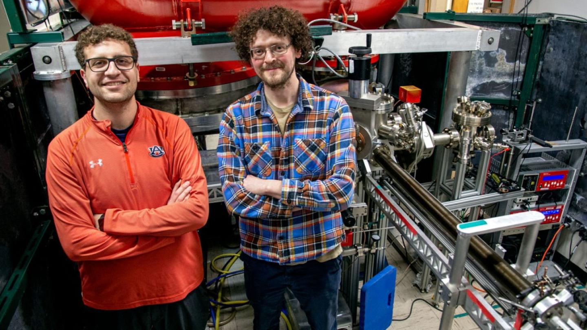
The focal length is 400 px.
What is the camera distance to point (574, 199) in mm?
2615

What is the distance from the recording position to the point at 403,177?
167cm

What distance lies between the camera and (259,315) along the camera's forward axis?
1637 mm

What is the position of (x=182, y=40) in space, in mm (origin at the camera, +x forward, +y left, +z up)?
(1698, 473, 526)

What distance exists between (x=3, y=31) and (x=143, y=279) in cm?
359

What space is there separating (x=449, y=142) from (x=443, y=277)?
0.94m

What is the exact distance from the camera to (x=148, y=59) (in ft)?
5.55

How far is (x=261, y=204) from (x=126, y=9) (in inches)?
42.8

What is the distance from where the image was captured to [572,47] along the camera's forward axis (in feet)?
8.18

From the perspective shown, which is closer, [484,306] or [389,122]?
[484,306]

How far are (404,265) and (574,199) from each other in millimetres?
1181

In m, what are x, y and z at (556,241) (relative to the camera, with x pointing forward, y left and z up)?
(2.68, -1.76, -0.51)

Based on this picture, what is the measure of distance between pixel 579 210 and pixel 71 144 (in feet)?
9.52

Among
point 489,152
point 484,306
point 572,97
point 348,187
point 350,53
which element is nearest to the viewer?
point 484,306

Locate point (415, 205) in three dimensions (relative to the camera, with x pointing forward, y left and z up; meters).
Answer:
(1.63, -0.50, -0.17)

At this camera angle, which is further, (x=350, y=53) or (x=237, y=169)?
(x=350, y=53)

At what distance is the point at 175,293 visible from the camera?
58.8 inches

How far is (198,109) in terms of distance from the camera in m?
2.09

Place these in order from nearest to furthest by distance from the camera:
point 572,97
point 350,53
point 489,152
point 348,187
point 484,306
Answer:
point 484,306 → point 348,187 → point 350,53 → point 489,152 → point 572,97

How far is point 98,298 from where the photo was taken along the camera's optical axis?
4.73 ft

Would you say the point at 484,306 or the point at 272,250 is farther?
the point at 272,250

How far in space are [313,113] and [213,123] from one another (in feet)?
2.77

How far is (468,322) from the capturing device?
221 centimetres
